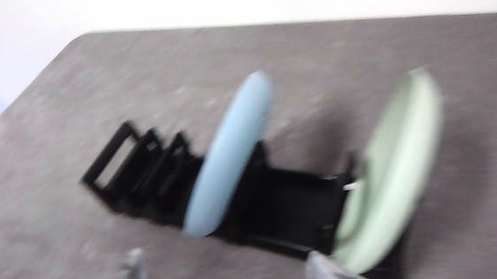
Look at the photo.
Q1. How much does the light blue plate at (241, 131) measure along its longest side in centimetres?
A1. about 17.7 cm

Q2. Compute the depth of the light blue plate at (241, 131) in camera coordinates. Give it in centimetres.
A2. about 34.6 cm

